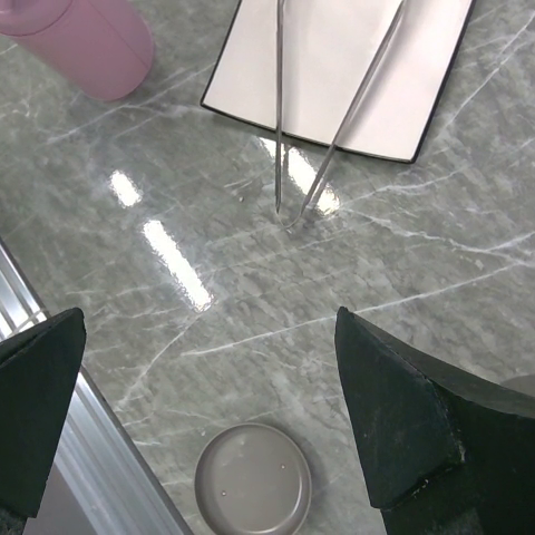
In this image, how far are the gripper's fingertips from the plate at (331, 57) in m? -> 0.368
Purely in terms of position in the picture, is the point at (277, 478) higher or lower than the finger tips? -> lower
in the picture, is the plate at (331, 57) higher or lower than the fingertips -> higher
